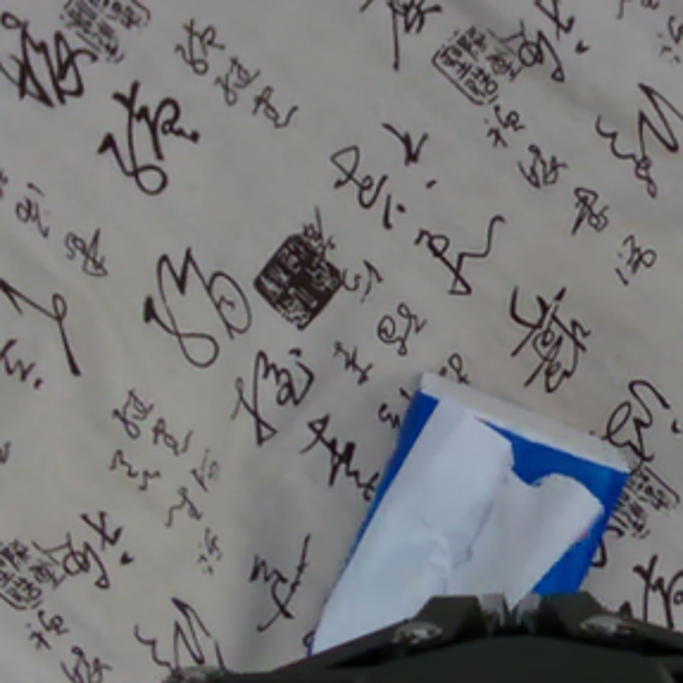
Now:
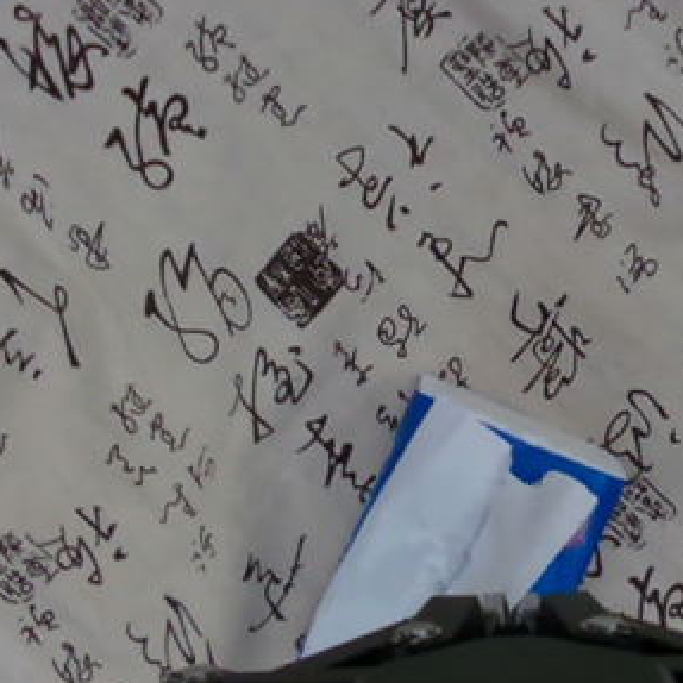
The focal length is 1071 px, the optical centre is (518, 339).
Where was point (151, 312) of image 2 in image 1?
[150, 318]
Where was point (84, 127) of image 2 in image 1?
[76, 133]
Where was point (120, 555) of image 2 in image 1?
[126, 559]
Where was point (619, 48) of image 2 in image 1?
[613, 39]
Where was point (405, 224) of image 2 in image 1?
[402, 223]
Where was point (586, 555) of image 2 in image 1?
[590, 548]
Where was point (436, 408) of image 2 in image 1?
[439, 409]
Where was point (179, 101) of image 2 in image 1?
[171, 104]
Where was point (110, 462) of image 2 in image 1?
[114, 468]
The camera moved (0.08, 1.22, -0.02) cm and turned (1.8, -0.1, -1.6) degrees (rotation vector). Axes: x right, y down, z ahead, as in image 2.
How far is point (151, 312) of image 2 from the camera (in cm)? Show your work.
Match in image 1: (150, 318)
Lens distortion: small
Corrected for the turn = (150, 318) rotated by (-1.8, 0.1, 1.6) degrees = (152, 341)
Disparity in y = 341 - 312 = 29 px
Pixels from centre = 341 - 339 = 2 px
Depth = (focal length * move down - pixels from centre * move ahead) / disparity = (1071 * 1.22 - 2 * (-0.02)) / 29 = (1306.62 - (-0.04)) / 29 = 1306.66 / 29 = 45.1 cm
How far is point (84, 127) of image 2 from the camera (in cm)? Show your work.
Match in image 1: (76, 133)
Lens distortion: small
Corrected for the turn = (76, 133) rotated by (-1.8, 0.1, 1.6) degrees = (86, 156)
Disparity in y = 156 - 127 = 29 px
Pixels from centre = 156 - 339 = -183 px
Depth = (focal length * move down - pixels from centre * move ahead) / disparity = (1071 * 1.22 - (-183) * (-0.02)) / 29 = (1306.62 - 3.66) / 29 = 1302.96 / 29 = 44.9 cm
